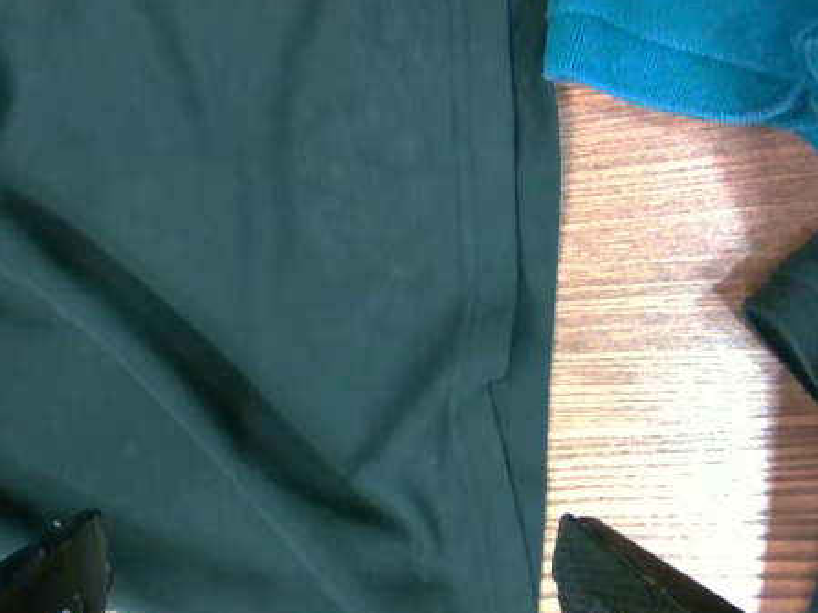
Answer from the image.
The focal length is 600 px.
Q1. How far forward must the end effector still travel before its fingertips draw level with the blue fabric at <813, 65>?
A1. ~10.4 centimetres

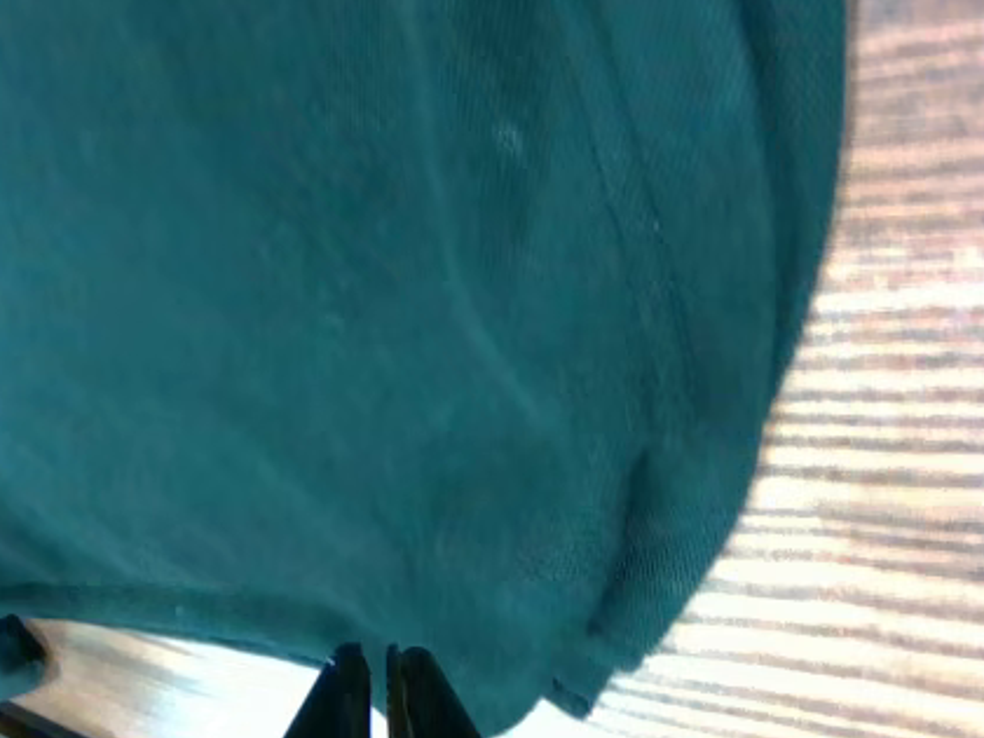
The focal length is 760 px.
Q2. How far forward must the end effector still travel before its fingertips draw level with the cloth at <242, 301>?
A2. ~8.2 centimetres

